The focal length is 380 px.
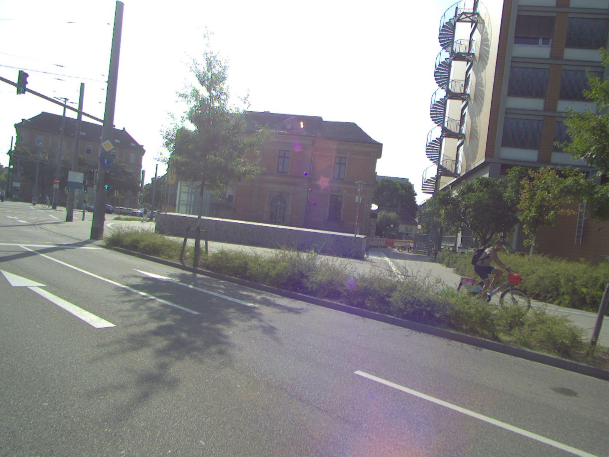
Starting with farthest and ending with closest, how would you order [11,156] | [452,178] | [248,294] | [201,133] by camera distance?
[11,156]
[452,178]
[201,133]
[248,294]

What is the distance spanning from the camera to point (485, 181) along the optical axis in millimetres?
23916

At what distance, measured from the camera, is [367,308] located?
8.13m

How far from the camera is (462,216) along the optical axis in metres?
26.3

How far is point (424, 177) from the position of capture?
118ft

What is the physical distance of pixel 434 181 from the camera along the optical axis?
35.6 meters

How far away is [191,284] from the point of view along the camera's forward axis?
30.3ft

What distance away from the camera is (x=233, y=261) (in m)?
11.2

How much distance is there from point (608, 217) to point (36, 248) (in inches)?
599

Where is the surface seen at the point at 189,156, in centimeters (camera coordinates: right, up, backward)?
(-375, 227, -1255)

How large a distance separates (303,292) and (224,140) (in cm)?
641

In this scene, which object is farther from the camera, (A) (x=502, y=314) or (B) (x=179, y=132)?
(B) (x=179, y=132)

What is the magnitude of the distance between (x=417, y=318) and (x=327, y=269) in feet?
10.4

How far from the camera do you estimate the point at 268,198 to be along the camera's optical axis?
41392mm

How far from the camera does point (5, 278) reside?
7.31m

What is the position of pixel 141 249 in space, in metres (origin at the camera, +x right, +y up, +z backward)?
(-6.27, -0.79, -14.76)

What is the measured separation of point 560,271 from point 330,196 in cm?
2999

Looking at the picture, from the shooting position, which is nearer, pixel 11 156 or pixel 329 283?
pixel 329 283

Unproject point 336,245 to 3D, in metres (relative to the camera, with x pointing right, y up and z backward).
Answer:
(1.89, -0.98, -22.20)

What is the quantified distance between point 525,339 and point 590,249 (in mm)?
18723

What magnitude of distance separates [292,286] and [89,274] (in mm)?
4716

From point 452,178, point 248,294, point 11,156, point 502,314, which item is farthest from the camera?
point 11,156

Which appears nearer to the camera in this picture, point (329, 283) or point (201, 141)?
point (329, 283)
